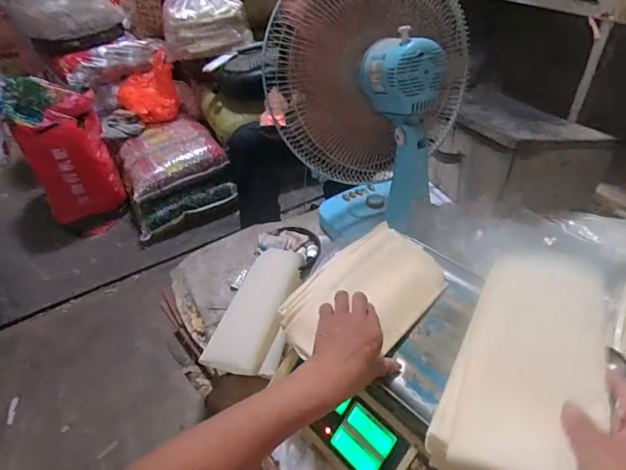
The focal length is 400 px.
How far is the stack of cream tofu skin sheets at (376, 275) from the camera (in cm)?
55.5
